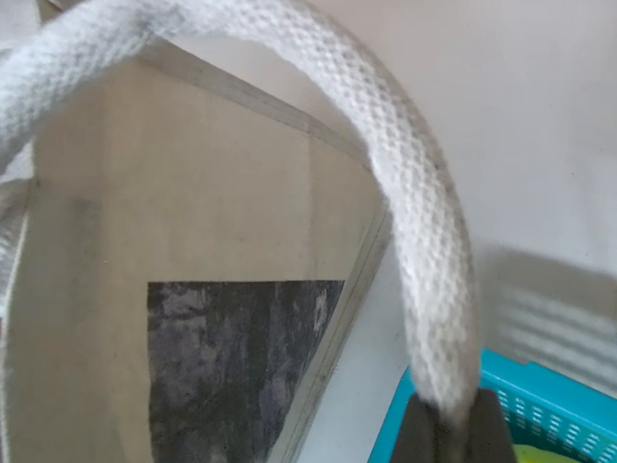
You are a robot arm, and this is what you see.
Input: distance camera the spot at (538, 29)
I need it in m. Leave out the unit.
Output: 0.398
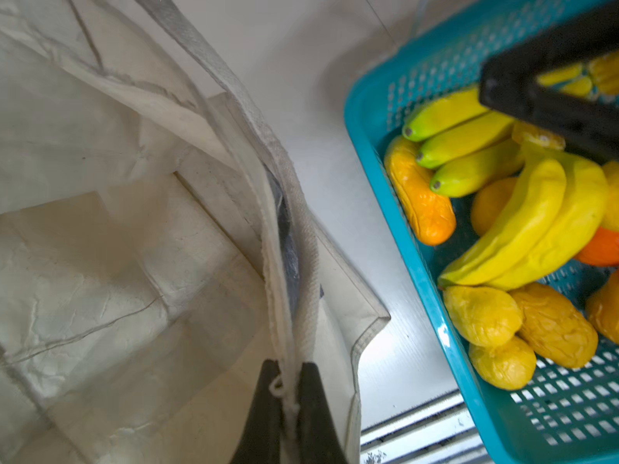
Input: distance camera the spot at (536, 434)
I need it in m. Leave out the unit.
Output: 0.255
